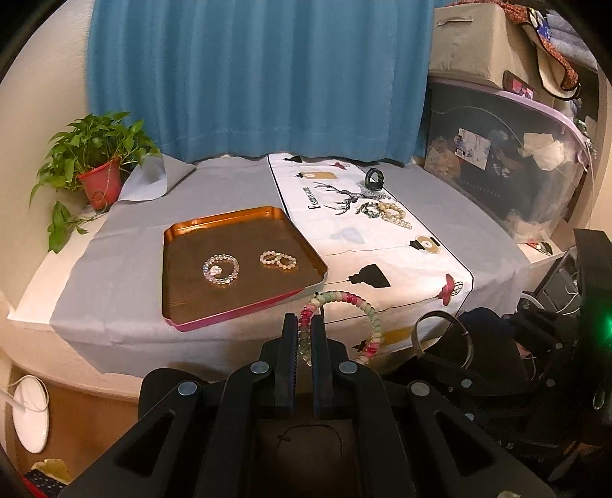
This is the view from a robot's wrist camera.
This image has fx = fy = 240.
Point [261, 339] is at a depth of 0.314m.
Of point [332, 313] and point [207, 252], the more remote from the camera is point [207, 252].
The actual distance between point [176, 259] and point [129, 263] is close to 0.104m.
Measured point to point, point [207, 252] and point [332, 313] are 0.239m apart.
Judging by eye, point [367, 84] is 0.612m from the camera.
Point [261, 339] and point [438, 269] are 0.340m apart.
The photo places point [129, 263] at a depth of 0.359m.
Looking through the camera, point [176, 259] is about 0.379m away.
